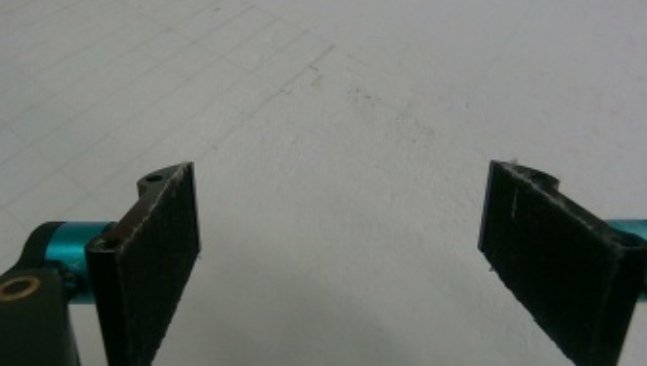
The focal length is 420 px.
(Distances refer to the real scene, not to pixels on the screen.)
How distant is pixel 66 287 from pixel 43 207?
10.4cm

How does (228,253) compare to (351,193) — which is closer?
(228,253)

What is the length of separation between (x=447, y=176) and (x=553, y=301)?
103 millimetres

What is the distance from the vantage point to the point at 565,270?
0.08 m

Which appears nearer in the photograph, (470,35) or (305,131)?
(305,131)

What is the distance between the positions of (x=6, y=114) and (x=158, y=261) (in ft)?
0.50

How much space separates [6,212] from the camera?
14.7 cm

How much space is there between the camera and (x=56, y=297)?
0.194ft

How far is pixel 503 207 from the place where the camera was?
95 mm

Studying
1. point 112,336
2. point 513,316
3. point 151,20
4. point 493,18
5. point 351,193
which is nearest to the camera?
point 112,336

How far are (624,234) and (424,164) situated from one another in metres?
0.11

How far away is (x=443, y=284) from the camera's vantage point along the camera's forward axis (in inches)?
5.94

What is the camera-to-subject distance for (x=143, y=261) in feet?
0.23

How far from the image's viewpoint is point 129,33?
217mm

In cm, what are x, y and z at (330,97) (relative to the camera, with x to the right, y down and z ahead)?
(0.3, -4.2, 20.3)

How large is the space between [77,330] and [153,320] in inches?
2.32

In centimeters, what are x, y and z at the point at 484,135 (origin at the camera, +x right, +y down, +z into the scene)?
(7.4, -2.2, 19.8)

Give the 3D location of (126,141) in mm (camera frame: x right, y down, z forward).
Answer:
(-84, -18, 173)

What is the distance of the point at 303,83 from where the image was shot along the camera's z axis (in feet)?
0.68

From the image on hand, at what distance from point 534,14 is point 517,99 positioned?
9.0 centimetres

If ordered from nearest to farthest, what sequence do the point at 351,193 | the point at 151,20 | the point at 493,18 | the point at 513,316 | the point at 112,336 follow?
the point at 112,336 < the point at 513,316 < the point at 351,193 < the point at 151,20 < the point at 493,18

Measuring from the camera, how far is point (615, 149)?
203mm

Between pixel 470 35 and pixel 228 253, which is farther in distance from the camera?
pixel 470 35
